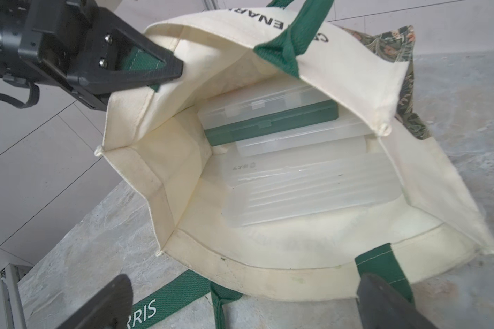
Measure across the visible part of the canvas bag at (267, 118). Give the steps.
True span ≈ 27.4 cm
Opposite edges: (228, 10), (334, 298)
Apparent span = sqrt((334 - 228)^2 + (298 - 10)^2) = 307 px
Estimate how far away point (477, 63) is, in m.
0.375
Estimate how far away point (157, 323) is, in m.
0.284
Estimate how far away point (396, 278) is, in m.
0.200
